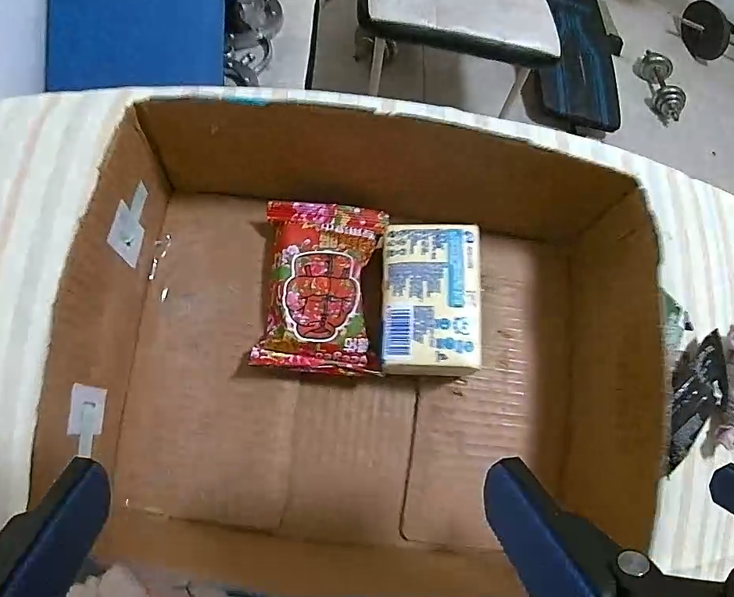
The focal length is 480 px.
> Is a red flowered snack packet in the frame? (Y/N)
Y
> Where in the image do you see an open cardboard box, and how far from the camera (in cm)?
612,355, 29.6 centimeters
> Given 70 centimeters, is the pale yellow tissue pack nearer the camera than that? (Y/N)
Y
